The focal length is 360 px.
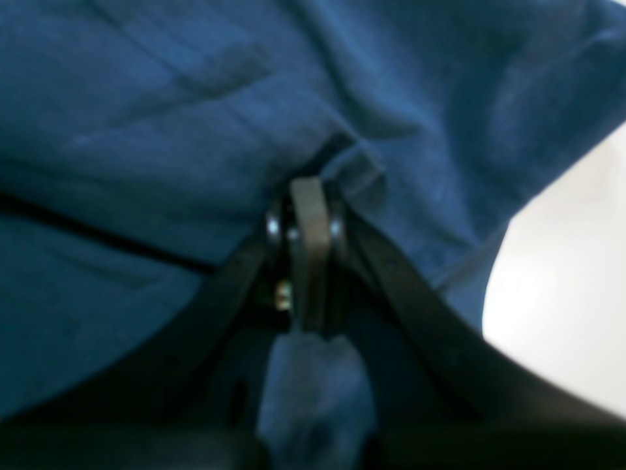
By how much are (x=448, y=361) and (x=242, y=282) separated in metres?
0.04

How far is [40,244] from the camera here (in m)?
0.11

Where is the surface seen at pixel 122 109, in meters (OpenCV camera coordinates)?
(-0.053, -0.035, 0.099)

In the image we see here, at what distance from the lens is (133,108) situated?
0.10m

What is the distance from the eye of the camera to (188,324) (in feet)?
0.21

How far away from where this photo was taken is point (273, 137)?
106 millimetres

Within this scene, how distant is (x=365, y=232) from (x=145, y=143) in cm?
6.7

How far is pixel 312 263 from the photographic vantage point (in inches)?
3.58

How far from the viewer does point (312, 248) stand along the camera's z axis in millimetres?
90

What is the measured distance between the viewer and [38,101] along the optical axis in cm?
9.3

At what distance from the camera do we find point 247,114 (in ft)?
0.35

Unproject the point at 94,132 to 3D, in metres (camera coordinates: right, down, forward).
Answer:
(-0.060, -0.028, 0.099)

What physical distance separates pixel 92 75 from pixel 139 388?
0.09 m

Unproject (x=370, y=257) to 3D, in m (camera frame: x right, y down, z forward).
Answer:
(0.013, 0.005, 0.081)

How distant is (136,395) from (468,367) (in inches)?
1.91

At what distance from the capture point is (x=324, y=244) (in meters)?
0.09
